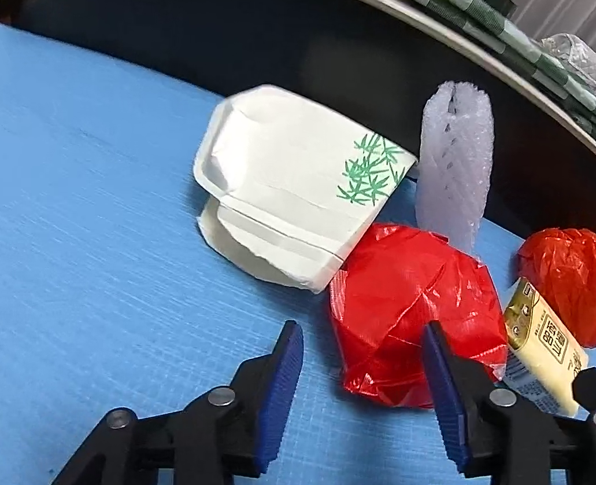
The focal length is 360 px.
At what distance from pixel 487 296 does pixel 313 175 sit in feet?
0.295

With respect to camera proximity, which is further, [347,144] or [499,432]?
[347,144]

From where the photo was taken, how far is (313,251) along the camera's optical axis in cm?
13.5

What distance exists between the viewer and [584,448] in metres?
0.050

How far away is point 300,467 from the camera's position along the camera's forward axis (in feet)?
0.359

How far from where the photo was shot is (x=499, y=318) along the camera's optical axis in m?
0.131

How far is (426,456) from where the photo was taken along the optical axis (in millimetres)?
122

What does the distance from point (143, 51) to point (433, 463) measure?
29.7 centimetres

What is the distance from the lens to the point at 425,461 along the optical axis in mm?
121

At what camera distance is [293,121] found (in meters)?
0.153

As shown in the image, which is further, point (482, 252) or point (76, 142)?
point (482, 252)

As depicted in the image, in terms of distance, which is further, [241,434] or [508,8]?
[508,8]

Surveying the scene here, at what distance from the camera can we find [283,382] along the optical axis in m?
0.096

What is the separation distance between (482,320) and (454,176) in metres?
0.065

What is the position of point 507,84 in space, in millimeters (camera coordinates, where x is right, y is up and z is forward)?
(120, 95, 168)

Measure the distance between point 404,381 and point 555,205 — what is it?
0.194m

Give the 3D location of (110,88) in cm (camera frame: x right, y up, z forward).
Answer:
(-12.8, 9.8, 19.5)

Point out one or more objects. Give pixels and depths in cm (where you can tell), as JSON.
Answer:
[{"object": "foam net sleeve", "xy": [454, 164]}, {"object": "tissue pack", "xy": [543, 344], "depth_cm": 14.5}, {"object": "dark cabinet", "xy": [248, 14], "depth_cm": 18.2}, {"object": "white paper bag", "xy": [289, 187], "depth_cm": 14.3}, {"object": "blue table", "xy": [46, 239]}, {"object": "red crumpled wrapper", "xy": [410, 309], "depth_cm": 12.5}]
